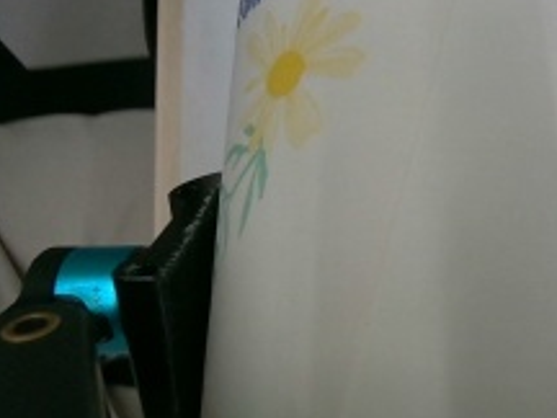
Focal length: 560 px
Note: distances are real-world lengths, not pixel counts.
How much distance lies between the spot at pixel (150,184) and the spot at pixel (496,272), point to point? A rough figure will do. 373 mm
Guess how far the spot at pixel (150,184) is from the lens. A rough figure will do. 414 mm
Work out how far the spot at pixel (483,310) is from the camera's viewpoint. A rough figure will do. 57 mm
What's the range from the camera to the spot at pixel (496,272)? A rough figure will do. 58 mm
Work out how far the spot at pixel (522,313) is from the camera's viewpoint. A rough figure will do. 57 mm
